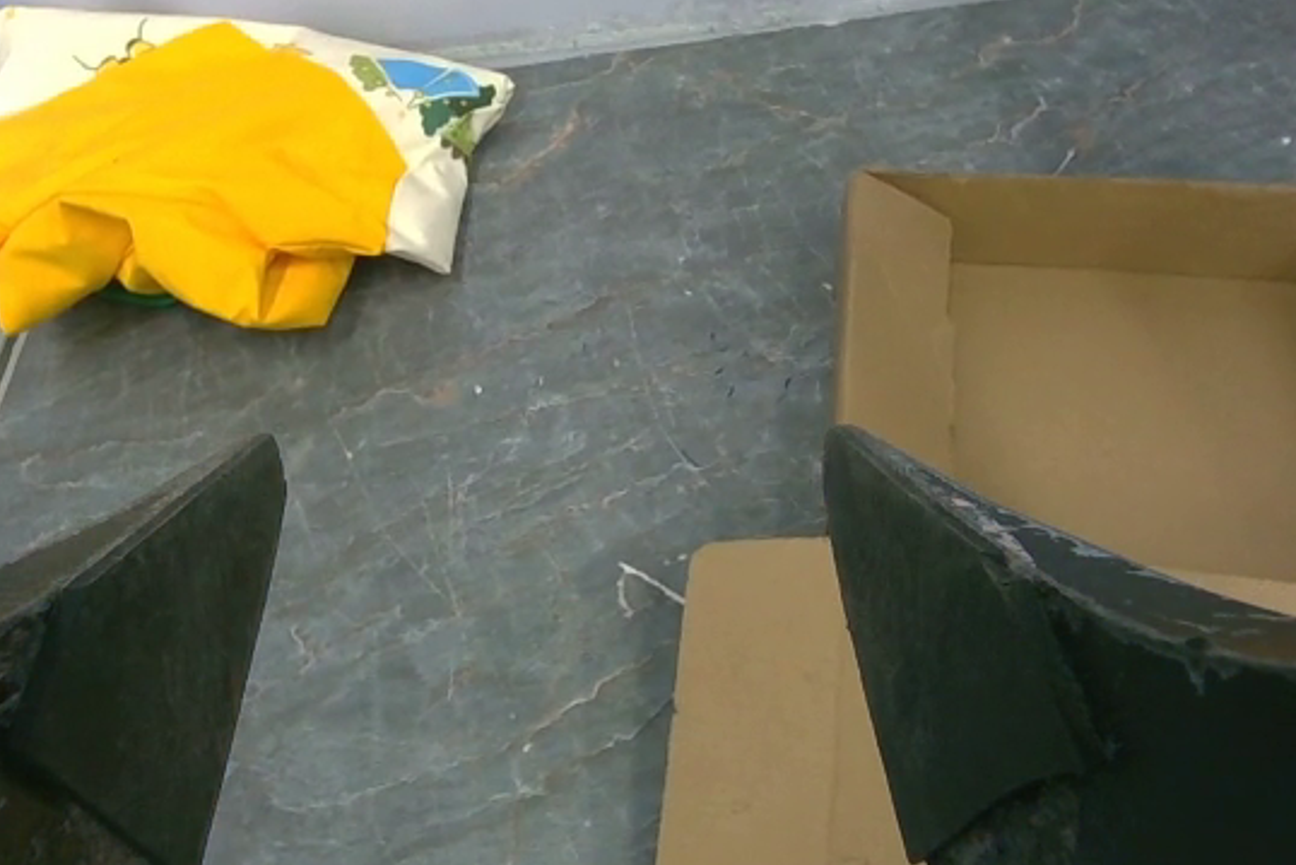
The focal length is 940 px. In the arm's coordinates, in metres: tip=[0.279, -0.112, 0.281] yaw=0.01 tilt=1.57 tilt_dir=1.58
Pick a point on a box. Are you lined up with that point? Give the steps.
Box: at (1082, 345)
Spot straight below the gripper: (629, 829)
Gap right in the picture ≈ 0.230 m
Gap up in the picture ≈ 0.198 m
Picture right, in the arm's axes = (cos(yaw), sin(yaw)) = (cos(0.01), sin(0.01)) = (1.000, 0.010)
Picture up, in the arm's axes = (-sin(yaw), cos(yaw)) = (-0.010, 1.000)
Move = gap right × picture right + gap up × picture up = 0.230 × (1.000, 0.010) + 0.198 × (-0.010, 1.000) = (0.228, 0.200) m
Target = tip + move = (0.279, -0.112) + (0.228, 0.200) = (0.507, 0.088) m
Distance to move = √(0.228² + 0.200²) = 0.303 m
Lined up (within 0.02 m)? 0.303 ≥ 0.02, so no
